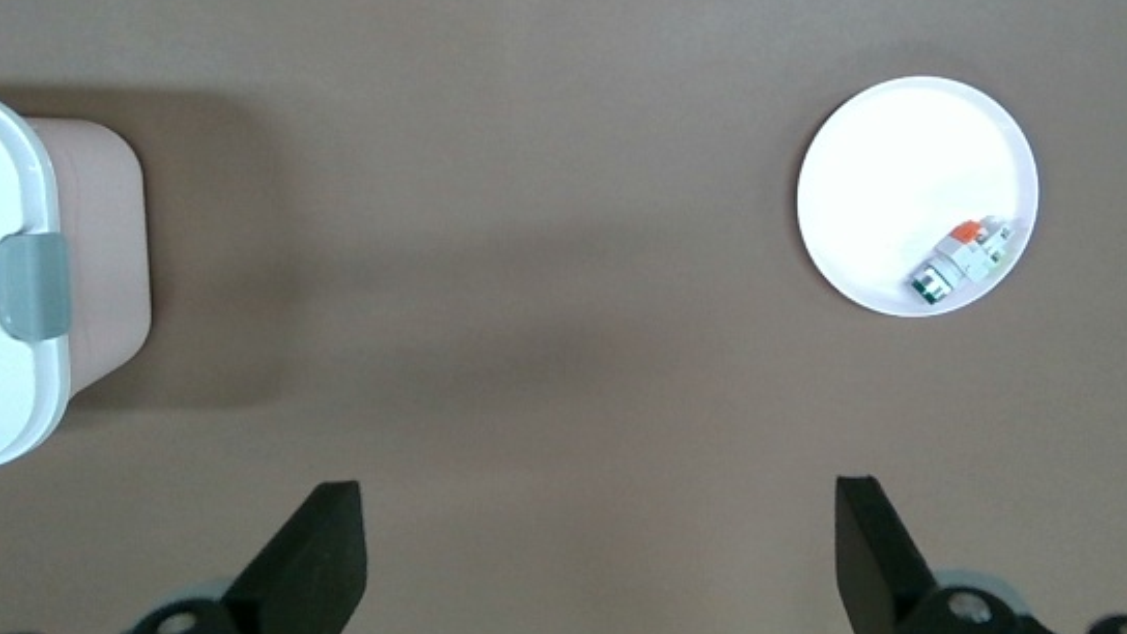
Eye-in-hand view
Question: Quick check: width of the pink plate? Reply in plain English.
Answer: I'd put it at 0.187 metres.

Question: Out of the white box and the pink plate, which one is the farther away? Reply in plain English.
Answer: The pink plate, by depth.

